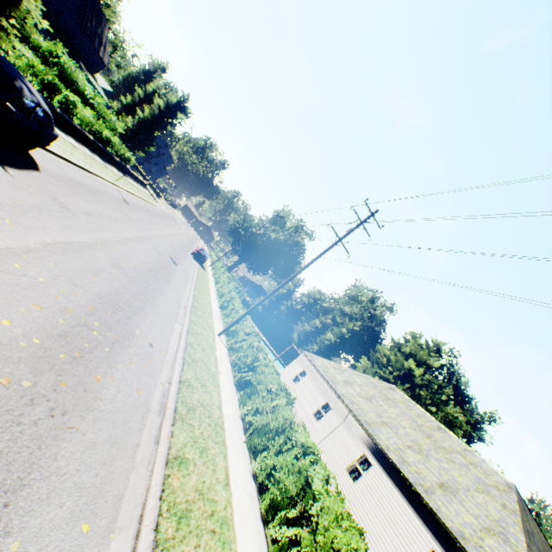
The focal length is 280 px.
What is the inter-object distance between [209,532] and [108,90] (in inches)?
3861

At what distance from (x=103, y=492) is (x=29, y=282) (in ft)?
12.3

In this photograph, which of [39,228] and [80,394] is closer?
[80,394]

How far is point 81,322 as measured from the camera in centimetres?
553

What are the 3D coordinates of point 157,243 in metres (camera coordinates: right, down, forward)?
(-8.12, -2.22, 18.91)

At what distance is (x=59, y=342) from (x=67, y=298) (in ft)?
4.54

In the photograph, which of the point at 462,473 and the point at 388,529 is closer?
the point at 388,529

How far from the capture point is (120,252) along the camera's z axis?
1066 centimetres

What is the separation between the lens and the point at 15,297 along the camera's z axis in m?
4.43

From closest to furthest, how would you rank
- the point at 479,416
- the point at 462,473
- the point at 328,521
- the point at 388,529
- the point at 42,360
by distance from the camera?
the point at 42,360 < the point at 328,521 < the point at 388,529 < the point at 462,473 < the point at 479,416

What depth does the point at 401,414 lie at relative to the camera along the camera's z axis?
19.6 m

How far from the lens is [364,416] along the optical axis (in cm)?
1803

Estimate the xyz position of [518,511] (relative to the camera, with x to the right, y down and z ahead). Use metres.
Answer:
(11.42, 11.10, 12.98)

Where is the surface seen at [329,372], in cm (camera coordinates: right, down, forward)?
(466, 831, 2384)

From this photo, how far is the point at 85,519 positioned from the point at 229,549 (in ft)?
9.06

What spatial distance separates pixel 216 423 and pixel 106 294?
4.53 meters

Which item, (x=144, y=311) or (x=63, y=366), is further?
(x=144, y=311)

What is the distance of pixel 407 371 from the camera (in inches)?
1956

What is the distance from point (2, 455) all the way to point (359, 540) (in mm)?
6210

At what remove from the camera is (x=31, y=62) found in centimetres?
1254

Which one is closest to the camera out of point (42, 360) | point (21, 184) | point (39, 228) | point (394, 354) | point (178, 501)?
point (42, 360)

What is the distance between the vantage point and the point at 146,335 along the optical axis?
7730 mm

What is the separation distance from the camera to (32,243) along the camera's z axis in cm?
589
